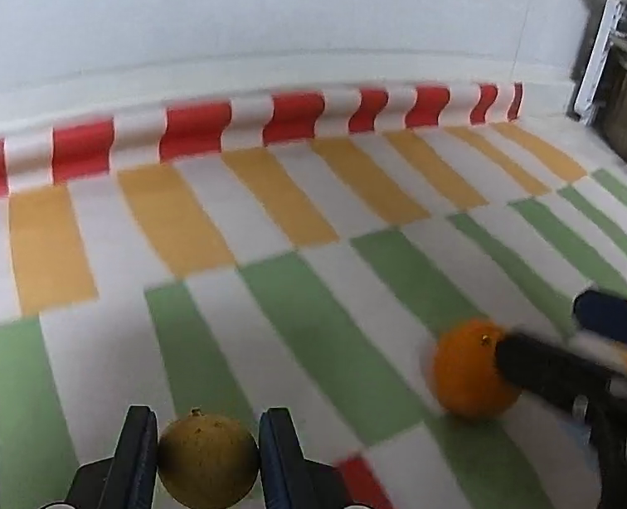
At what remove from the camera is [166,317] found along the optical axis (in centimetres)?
22.3

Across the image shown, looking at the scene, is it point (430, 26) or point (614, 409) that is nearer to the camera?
point (614, 409)

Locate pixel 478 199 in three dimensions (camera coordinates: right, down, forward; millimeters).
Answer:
(121, -41, 357)

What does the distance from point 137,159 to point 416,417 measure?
0.23 m

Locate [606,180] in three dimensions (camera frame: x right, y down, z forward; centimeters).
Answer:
(27.6, -7.2, 41.5)

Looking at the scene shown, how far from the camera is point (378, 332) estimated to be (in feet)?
0.79

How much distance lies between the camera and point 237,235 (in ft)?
0.91

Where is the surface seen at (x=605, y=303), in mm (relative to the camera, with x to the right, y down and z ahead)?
(117, 16, 177)

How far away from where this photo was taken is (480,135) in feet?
1.49

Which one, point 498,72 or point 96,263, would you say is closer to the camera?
point 96,263

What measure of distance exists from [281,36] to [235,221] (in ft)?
0.49

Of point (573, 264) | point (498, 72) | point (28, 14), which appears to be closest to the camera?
point (28, 14)

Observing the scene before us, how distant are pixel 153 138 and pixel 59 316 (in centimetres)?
14.1

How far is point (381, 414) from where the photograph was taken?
0.666 ft

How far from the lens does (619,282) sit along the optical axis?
31.6 centimetres

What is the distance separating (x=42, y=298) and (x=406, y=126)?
32.4cm

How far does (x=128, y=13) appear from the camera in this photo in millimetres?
272

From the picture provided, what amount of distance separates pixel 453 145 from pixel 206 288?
0.891 ft

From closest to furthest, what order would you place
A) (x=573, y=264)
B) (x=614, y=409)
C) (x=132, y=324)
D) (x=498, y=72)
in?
(x=614, y=409)
(x=132, y=324)
(x=573, y=264)
(x=498, y=72)

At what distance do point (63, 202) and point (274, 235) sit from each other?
0.417 ft

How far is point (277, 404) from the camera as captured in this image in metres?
0.20

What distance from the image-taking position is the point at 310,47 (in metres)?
0.36

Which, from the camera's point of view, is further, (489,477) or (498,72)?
(498,72)
